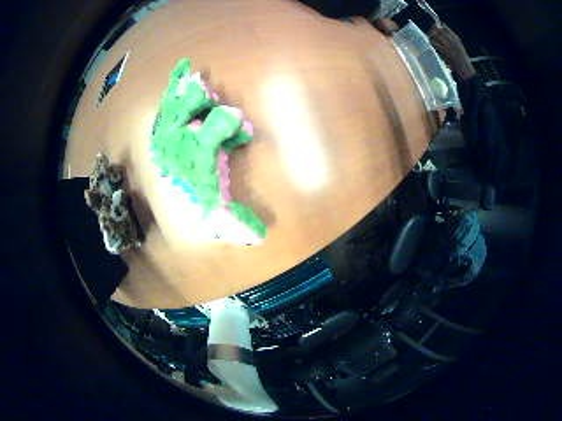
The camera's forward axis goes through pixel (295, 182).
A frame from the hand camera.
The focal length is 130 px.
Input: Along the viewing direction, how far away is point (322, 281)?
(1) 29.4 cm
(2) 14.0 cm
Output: 1
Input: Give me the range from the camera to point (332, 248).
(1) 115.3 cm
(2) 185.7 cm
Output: 1
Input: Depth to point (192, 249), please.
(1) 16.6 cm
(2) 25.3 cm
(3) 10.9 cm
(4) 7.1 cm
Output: 1
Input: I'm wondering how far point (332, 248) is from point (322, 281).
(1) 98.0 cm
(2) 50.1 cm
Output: 1
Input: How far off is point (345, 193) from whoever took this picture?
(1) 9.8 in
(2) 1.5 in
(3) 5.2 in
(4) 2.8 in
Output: 1
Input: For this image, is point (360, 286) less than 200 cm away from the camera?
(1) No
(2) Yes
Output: 2
